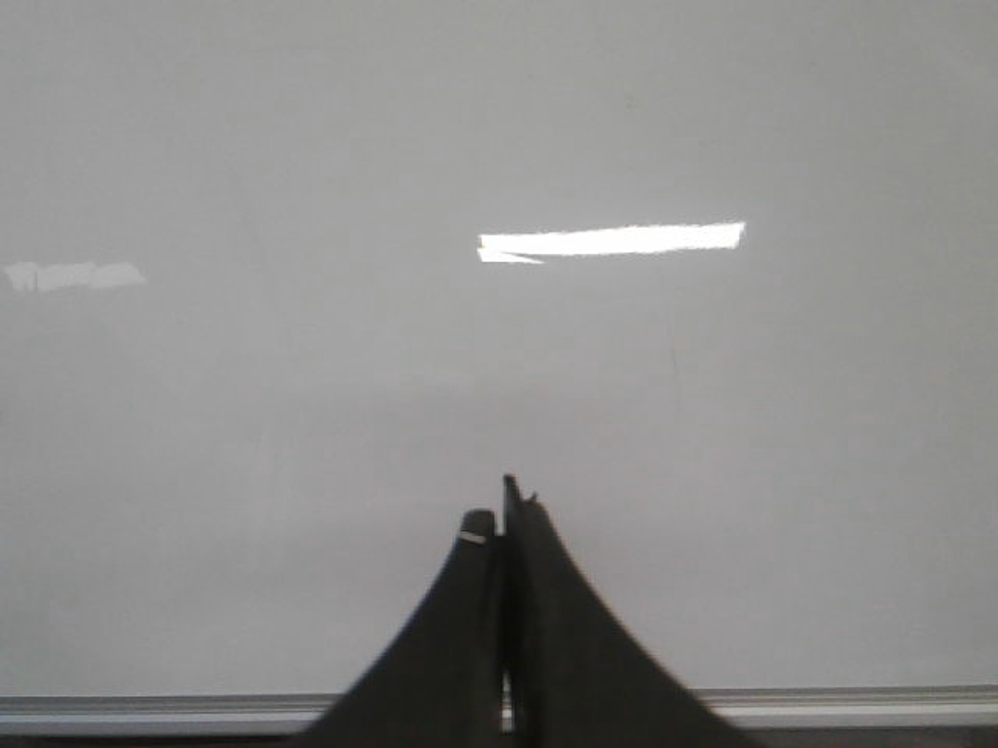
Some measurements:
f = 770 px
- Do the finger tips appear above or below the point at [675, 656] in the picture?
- Above.
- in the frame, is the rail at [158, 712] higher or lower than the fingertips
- Lower.
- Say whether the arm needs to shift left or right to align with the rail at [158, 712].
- Left.
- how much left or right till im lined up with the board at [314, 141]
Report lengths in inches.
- 3.4 inches to the left.
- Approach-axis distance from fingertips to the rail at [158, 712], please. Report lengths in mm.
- 189 millimeters.
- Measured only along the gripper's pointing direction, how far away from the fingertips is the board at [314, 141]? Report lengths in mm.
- 260 millimeters.
